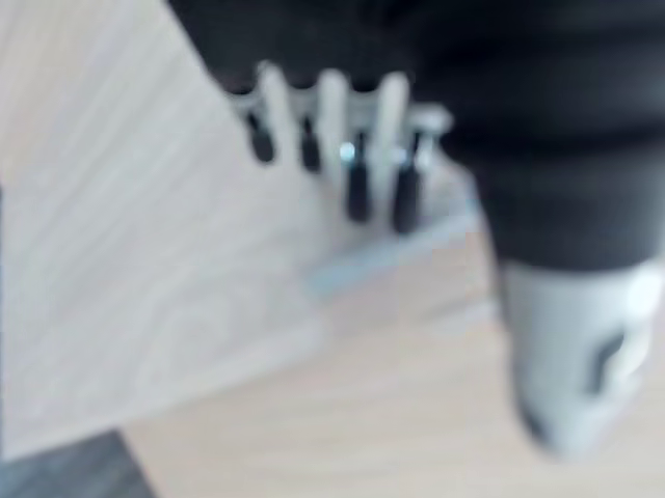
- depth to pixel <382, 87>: 0.11 meters
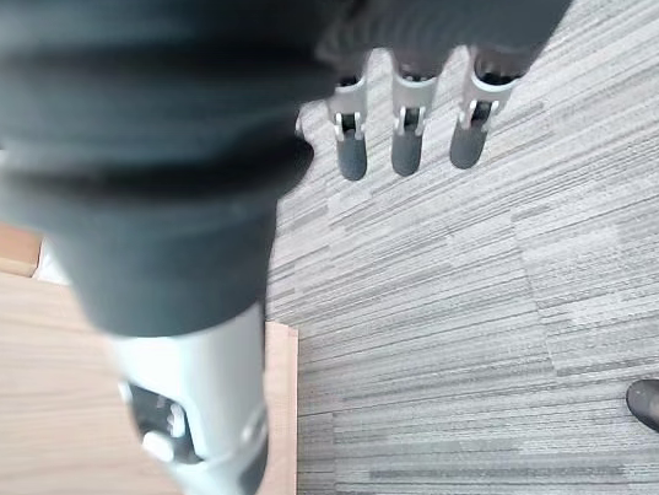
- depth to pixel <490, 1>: 0.07 meters
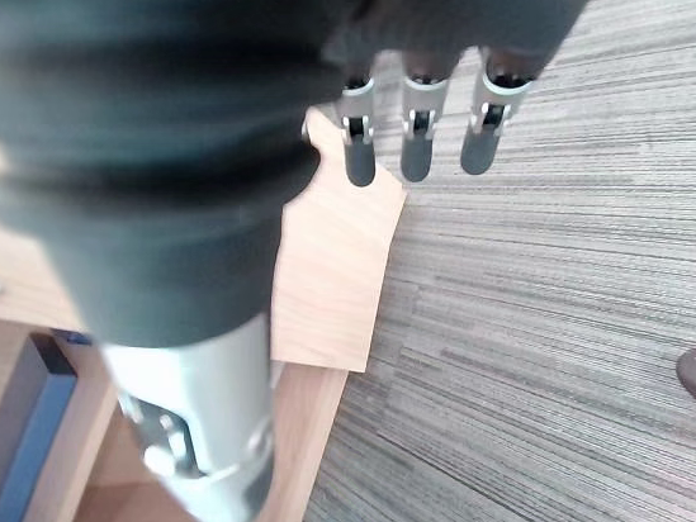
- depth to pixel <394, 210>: 0.78 meters
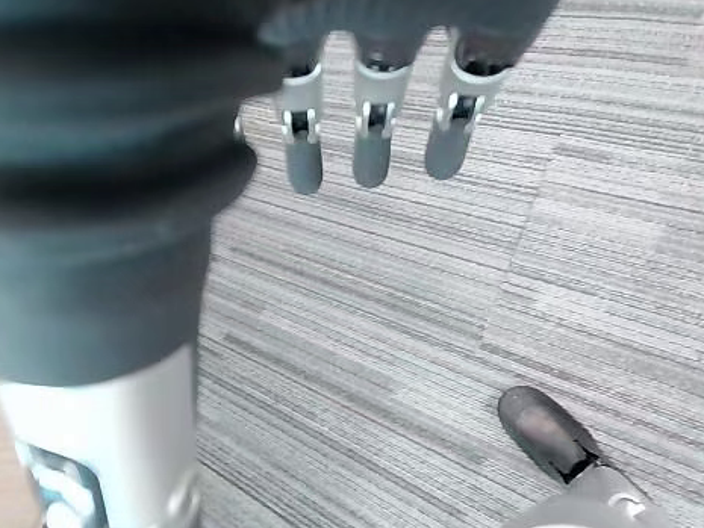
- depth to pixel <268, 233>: 0.71 meters
